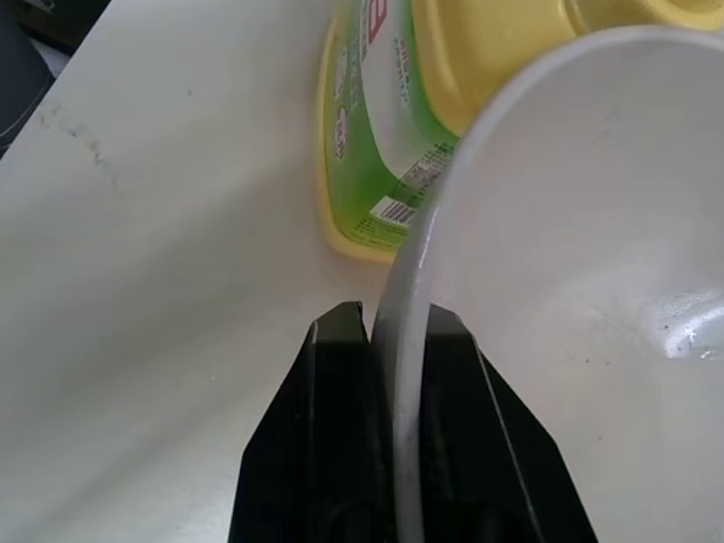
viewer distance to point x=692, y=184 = 129 millimetres
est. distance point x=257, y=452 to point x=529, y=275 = 82 millimetres
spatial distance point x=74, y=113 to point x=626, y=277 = 230 millimetres
